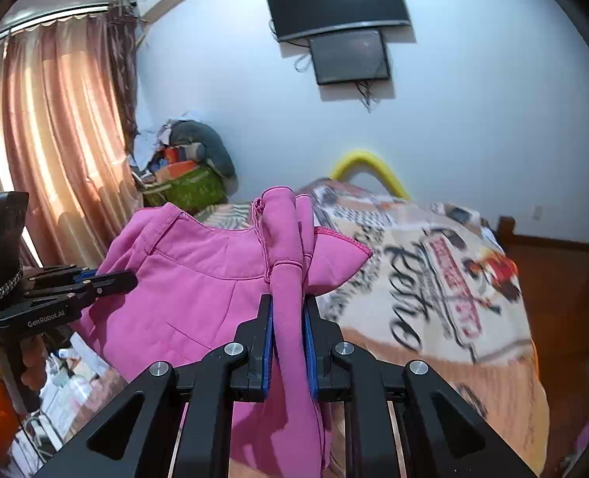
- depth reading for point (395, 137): 47.1 inches
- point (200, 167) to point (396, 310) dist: 62.4 inches
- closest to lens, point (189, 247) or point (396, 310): Point (189, 247)
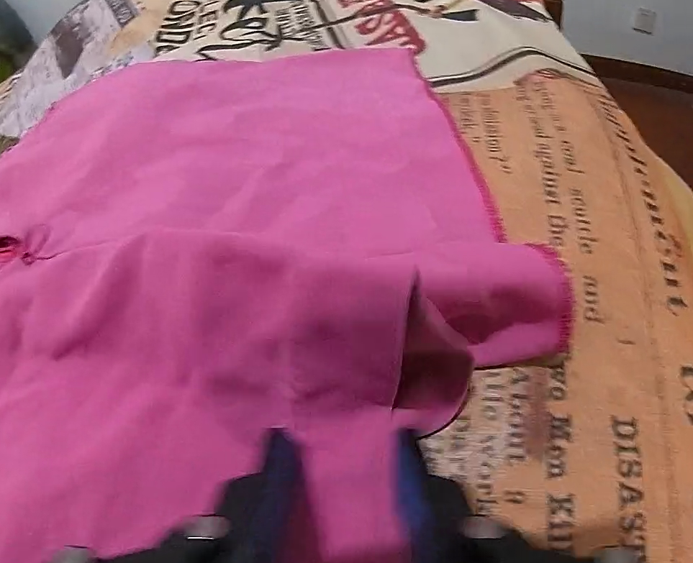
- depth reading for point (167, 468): 4.0 inches
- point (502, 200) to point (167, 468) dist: 5.9 inches
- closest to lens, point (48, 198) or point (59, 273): Point (59, 273)
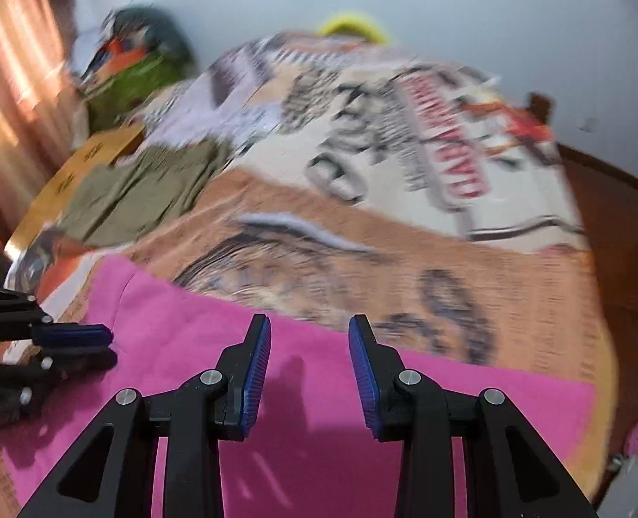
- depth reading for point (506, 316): 6.3 inches
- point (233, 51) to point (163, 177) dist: 15.6 inches
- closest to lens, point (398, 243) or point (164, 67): Point (398, 243)
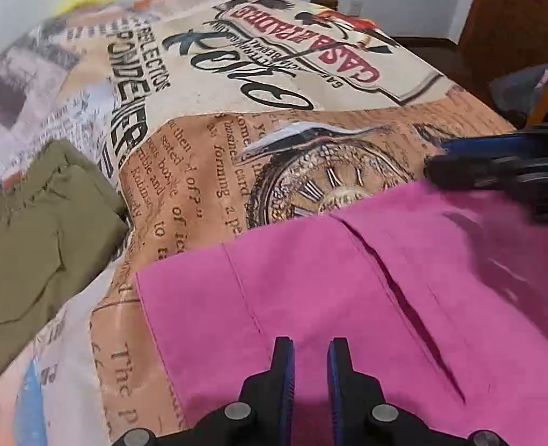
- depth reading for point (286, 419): 2.8 inches
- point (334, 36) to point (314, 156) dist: 10.3 inches
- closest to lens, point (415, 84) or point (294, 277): Point (294, 277)
